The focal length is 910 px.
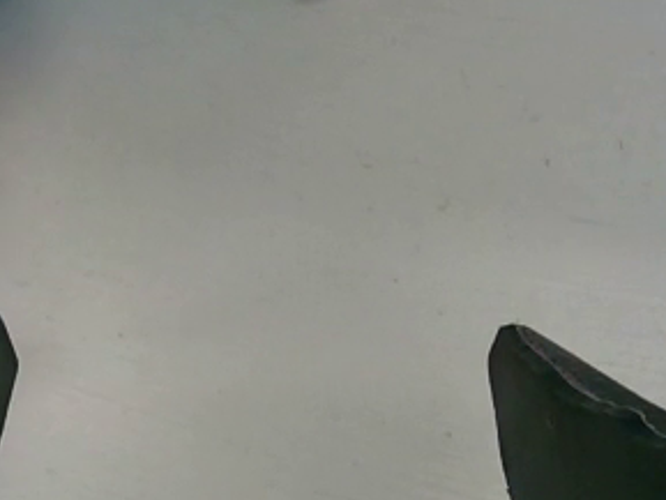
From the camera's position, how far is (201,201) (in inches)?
16.39

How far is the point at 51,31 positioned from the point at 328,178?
0.192 m

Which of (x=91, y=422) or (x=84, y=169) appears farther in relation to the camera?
(x=84, y=169)

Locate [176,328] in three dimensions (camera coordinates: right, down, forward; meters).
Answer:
(-0.069, 0.034, 0.392)

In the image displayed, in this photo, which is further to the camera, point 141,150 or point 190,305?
point 141,150

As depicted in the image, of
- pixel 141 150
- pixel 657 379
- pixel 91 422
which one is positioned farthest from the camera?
pixel 141 150

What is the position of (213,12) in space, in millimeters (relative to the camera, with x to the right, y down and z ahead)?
(-62, -123, 465)

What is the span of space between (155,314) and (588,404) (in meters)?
0.306

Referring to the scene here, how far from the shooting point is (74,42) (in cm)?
47.7

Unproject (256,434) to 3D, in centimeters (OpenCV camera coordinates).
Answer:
(-3.1, 7.4, 36.3)

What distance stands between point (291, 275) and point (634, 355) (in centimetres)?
14.2

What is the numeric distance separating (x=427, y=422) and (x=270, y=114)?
0.167m

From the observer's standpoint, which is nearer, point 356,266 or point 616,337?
point 616,337

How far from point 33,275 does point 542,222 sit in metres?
0.233

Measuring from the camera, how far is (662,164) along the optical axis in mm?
375

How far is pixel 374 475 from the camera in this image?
13.64 inches

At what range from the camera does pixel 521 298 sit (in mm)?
364

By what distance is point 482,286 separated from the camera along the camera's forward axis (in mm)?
369

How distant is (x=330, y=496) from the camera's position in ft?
1.136

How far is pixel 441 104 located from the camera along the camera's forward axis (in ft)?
1.348

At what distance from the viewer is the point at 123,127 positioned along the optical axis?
1.462 ft

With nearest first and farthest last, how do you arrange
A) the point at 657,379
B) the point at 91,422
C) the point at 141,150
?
the point at 657,379
the point at 91,422
the point at 141,150

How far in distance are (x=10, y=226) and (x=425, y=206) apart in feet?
0.664
